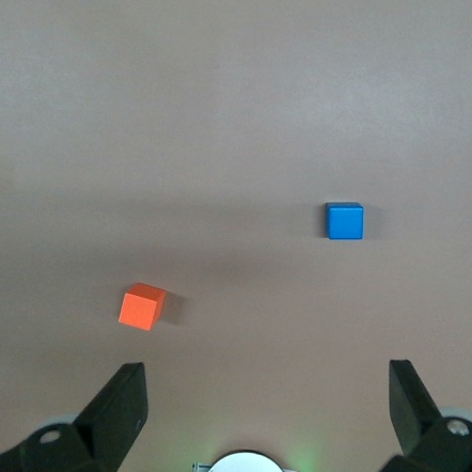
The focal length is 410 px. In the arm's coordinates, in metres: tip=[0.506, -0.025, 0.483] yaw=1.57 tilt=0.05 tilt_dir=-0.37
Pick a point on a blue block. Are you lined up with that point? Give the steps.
Blue block: at (343, 218)
Spot straight below the gripper: (290, 205)
Gap right in the picture: about 0.076 m
Gap up in the picture: about -0.013 m
Picture right, in the arm's axes = (cos(yaw), sin(yaw)) = (cos(1.57), sin(1.57)) = (0.001, 1.000)
Picture up, in the arm's axes = (-sin(yaw), cos(yaw)) = (-1.000, 0.001)
Move = gap right * picture right + gap up * picture up = 0.076 * (0.001, 1.000) + (-0.013) * (-1.000, 0.001) = (0.013, 0.076) m
Target = tip + move = (0.506, -0.025) + (0.013, 0.076) = (0.519, 0.051) m
Length of the move = sqrt(0.013^2 + 0.076^2) = 0.077 m
Lined up (within 0.02 m)? 0.077 >= 0.02, so no
